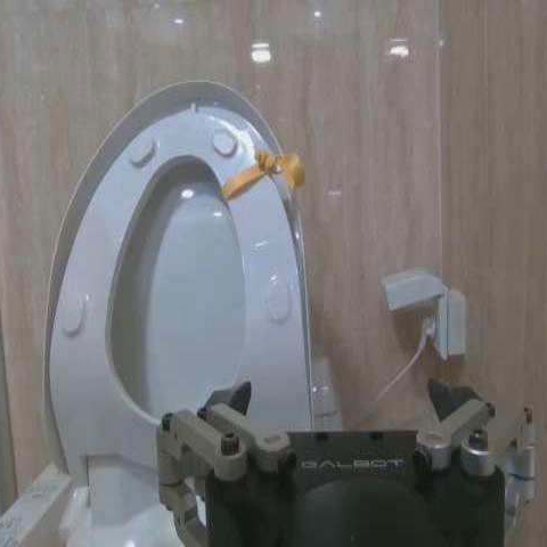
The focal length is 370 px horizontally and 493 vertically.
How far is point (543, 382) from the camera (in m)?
0.435
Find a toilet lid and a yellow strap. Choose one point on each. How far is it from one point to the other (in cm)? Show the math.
Toilet lid: at (178, 301), depth: about 57.9 cm
Yellow strap: at (269, 164), depth: about 53.0 cm
Gap across the image: about 21.3 cm
Depth gap = 57.9 - 53.0 = 4.9 cm
Straight-line distance = sqrt(gap across the image^2 + depth gap^2) = sqrt(21.3^2 + 4.9^2) = 21.9 cm
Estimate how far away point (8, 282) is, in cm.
82.2
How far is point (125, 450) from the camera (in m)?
0.525
